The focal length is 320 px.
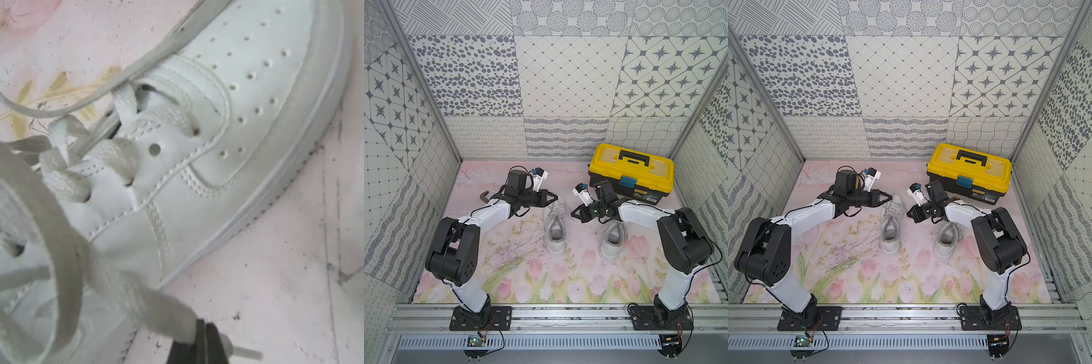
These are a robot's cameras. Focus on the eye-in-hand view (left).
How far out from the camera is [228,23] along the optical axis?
4.60 inches

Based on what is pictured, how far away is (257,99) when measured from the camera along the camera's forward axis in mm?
108

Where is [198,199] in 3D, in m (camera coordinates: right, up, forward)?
(0.006, -0.006, 0.116)

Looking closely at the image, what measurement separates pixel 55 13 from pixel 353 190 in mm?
276

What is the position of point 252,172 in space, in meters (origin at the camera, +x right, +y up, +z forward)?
(0.027, 0.004, 0.121)

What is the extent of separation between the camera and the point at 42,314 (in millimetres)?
107

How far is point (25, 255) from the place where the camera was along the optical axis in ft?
0.335

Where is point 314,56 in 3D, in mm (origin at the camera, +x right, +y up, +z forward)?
(48, 43, 112)

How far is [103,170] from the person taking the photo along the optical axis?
10.3 cm

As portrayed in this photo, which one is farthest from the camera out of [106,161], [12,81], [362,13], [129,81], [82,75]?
[12,81]

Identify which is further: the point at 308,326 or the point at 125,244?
the point at 308,326

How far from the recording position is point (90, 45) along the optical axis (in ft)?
0.814

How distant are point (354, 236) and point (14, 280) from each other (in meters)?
0.130

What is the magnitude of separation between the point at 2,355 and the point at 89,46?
20.8cm

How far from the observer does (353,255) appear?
0.447 feet

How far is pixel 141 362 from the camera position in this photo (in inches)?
7.09

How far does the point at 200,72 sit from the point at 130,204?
0.161 feet

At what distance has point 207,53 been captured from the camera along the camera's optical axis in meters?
0.115

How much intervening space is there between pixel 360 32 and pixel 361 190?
7.2 cm

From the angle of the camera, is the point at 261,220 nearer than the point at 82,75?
Yes

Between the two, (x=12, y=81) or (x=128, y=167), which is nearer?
(x=128, y=167)

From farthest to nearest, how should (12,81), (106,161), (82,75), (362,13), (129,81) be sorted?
(12,81)
(82,75)
(362,13)
(129,81)
(106,161)

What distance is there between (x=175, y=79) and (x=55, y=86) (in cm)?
18.3
